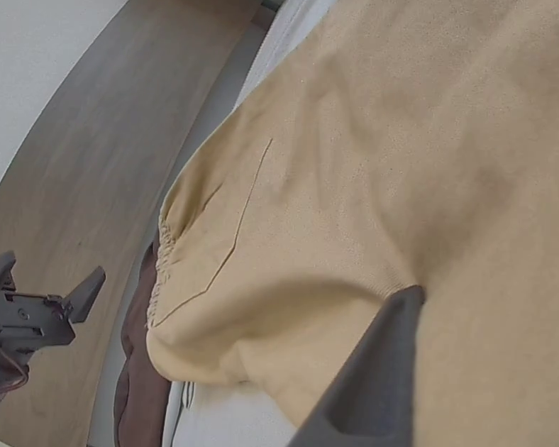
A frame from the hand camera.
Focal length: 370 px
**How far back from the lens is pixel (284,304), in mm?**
about 146 millimeters

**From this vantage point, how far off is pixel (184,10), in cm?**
about 114.5 centimeters

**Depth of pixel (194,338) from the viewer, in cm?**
about 22.1 centimeters

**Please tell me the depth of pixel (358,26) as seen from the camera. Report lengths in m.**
about 0.157 meters

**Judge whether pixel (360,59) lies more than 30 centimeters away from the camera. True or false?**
false

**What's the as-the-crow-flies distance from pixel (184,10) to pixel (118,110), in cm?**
about 41.8 centimeters

